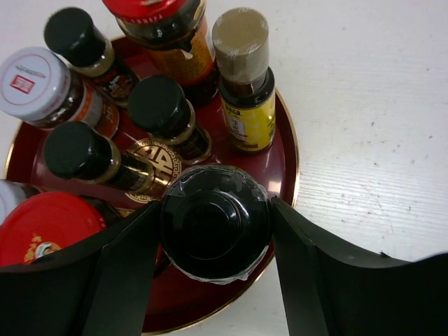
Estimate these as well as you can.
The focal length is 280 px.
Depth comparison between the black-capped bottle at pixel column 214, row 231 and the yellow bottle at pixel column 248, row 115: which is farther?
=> The yellow bottle is the farther one.
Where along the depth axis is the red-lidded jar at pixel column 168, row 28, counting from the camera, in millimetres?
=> Somewhere near 179 millimetres.
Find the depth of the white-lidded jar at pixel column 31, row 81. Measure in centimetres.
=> Roughly 21.5 centimetres from the viewpoint.
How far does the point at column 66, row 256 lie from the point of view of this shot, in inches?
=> The camera is 3.0 inches from the point at column 66, row 256.
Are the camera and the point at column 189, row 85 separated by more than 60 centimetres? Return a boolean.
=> false
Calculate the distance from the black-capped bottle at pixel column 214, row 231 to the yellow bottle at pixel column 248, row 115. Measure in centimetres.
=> I'd say 9.4 centimetres.
